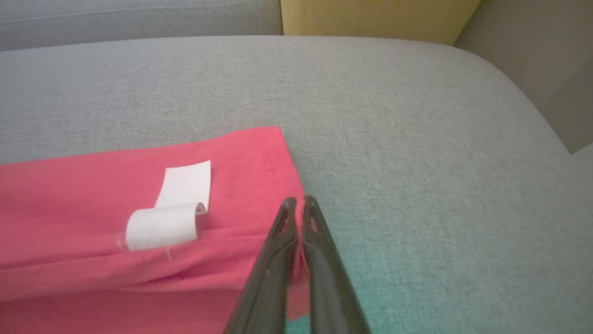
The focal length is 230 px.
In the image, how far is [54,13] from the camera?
338 millimetres

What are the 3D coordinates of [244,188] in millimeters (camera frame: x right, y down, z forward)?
(-27, 2, 118)

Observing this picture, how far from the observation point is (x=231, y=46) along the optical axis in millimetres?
249

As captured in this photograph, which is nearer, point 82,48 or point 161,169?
point 161,169

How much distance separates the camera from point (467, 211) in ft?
0.529

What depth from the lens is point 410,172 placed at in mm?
172

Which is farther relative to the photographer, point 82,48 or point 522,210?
point 82,48

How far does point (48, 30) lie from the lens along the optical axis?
34.5 cm

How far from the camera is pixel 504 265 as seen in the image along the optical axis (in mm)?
145

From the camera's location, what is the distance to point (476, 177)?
0.580ft

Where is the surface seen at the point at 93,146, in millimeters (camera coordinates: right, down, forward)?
(-147, -28, 162)

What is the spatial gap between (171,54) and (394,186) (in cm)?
25.0

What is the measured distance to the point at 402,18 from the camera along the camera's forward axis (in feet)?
1.121

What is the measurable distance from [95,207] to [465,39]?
55.5cm

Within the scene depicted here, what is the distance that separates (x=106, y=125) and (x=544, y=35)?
509 mm

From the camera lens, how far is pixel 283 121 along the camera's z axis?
18.6 cm

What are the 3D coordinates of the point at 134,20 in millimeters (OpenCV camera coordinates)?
(-262, -267, 355)

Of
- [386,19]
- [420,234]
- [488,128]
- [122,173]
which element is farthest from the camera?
[386,19]

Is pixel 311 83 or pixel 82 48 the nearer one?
pixel 311 83

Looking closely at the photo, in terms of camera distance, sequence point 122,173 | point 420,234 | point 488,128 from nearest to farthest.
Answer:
point 122,173, point 420,234, point 488,128

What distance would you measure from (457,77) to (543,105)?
0.164 metres

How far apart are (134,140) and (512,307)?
0.277m

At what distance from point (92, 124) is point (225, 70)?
11.9 centimetres
